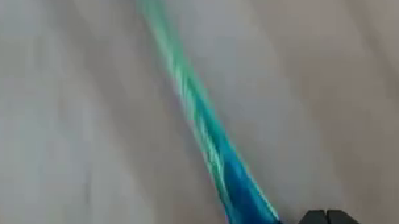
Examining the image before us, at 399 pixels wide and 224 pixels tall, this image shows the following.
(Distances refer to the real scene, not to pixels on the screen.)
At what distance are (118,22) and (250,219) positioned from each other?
4.9 centimetres

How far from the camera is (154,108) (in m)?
0.09

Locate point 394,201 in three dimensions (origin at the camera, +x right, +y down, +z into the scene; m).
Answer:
(0.043, 0.020, 0.088)

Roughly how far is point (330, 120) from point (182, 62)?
0.03 m

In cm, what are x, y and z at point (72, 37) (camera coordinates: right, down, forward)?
(-2.5, -1.5, 9.3)

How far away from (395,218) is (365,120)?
0.076 ft

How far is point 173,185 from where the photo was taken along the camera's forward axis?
0.09 m

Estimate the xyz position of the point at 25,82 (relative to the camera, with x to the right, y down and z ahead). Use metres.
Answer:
(-0.034, -0.006, 0.093)

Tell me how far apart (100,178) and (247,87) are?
0.04 meters

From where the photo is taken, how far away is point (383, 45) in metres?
0.09

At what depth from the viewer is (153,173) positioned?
0.09 m

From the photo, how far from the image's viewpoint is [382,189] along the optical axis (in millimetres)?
89

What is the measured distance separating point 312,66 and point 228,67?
1.8 cm

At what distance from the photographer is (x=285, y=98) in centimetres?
9.0

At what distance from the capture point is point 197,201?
0.09m

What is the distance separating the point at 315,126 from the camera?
89mm

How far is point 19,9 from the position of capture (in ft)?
0.31

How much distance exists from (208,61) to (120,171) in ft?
0.10
